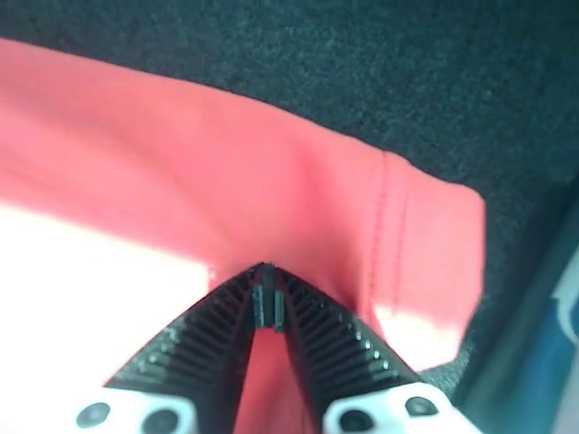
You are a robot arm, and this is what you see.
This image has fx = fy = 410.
In this image, the depth of point (338, 398) is roughly 81 millimeters.
The estimated depth of point (180, 150) from the camera is 128 millimeters.
Point (358, 304) lies at a distance from point (180, 150) of about 74 millimeters.
The distance from point (139, 172) to point (510, 91) is 122 millimeters.
The distance from the camera to point (358, 304) is 132 millimeters.
The direct distance between point (338, 398) and point (169, 103) works out to 96 millimeters.
